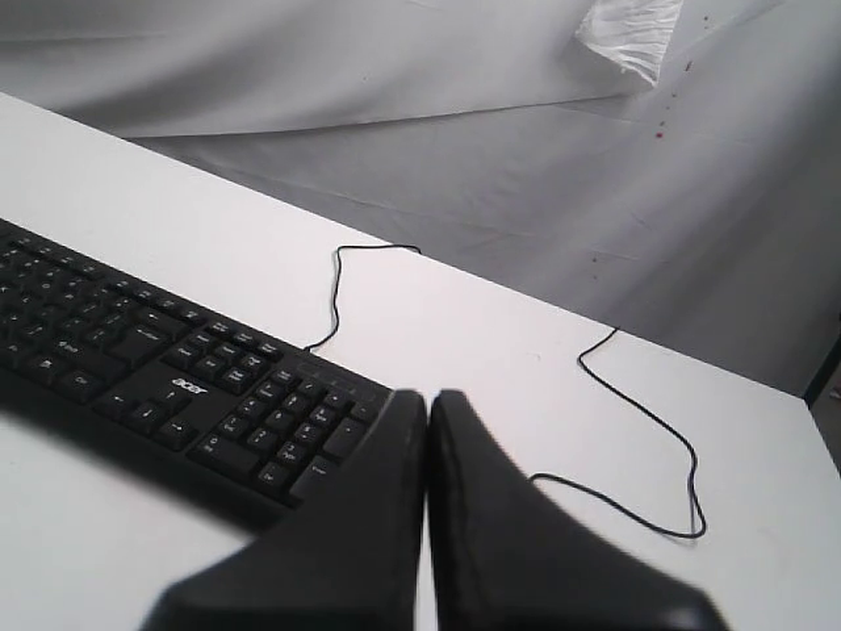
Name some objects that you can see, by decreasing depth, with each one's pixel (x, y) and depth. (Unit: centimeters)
thin black cable: [695, 505]; 46.0 cm
black keyboard: [235, 418]; 37.8 cm

